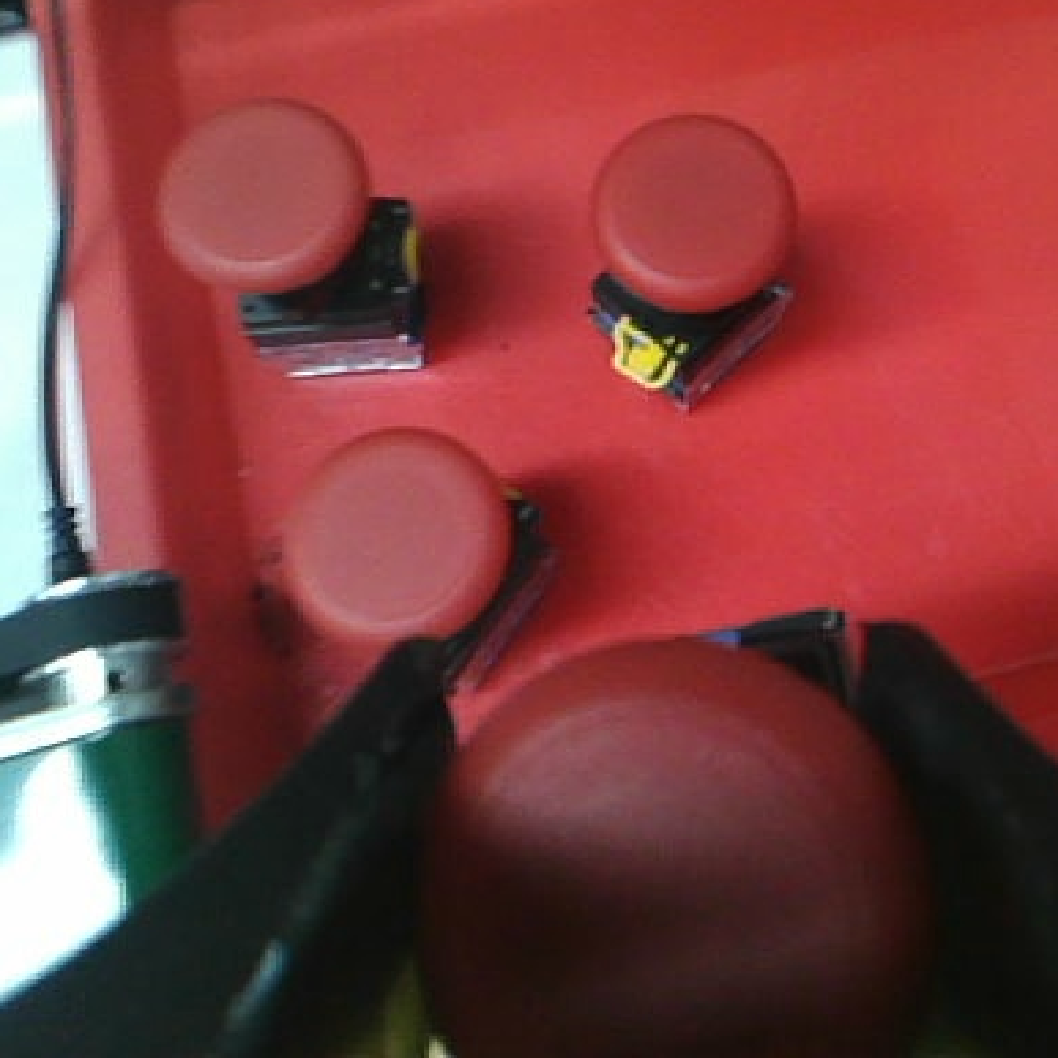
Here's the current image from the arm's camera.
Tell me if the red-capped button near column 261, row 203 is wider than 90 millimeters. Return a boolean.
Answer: false
